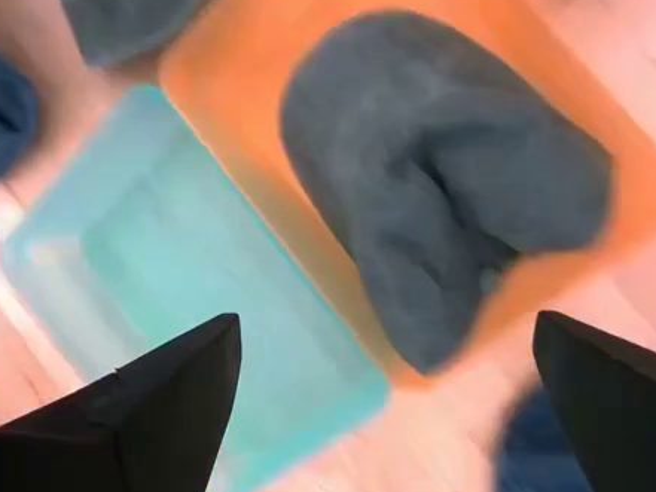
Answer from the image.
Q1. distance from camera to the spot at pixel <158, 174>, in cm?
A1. 38.4 centimeters

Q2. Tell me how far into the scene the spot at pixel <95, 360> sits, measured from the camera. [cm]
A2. 42.9 centimeters

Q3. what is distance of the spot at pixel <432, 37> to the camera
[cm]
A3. 27.4 centimeters

